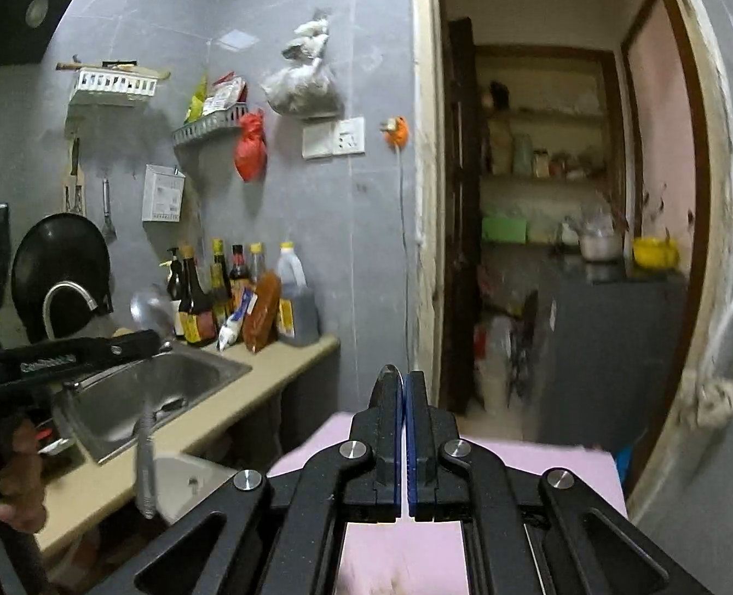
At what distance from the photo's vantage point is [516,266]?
180.1 centimetres

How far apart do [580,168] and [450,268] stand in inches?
53.21

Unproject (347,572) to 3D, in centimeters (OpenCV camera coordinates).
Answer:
(-2.8, 28.5, 26.4)

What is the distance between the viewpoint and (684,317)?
1.902 feet

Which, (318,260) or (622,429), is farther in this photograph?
(622,429)

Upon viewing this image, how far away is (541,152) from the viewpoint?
1.619 meters

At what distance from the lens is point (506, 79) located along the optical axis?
5.250 ft

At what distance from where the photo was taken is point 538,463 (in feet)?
1.285

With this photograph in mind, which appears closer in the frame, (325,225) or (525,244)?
(325,225)

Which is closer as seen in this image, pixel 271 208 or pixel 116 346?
pixel 116 346

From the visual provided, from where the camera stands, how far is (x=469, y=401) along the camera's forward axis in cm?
174.5

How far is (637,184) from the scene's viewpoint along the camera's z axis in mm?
1230

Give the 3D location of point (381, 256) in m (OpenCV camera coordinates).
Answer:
(0.035, -0.094, 0.776)

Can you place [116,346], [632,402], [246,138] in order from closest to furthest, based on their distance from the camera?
1. [116,346]
2. [246,138]
3. [632,402]

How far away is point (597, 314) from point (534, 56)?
61.33 inches

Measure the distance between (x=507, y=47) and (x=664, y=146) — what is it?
1.082 metres

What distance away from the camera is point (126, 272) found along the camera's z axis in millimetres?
792

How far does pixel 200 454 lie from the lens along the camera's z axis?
473 mm

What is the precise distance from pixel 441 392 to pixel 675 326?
2.837ft

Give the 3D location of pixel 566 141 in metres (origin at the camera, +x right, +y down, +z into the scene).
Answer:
(1.145, -0.921, 1.559)

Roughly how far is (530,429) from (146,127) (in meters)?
1.826

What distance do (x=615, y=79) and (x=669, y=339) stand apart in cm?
146.6

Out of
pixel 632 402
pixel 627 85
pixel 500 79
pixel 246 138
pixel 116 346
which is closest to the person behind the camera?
pixel 116 346
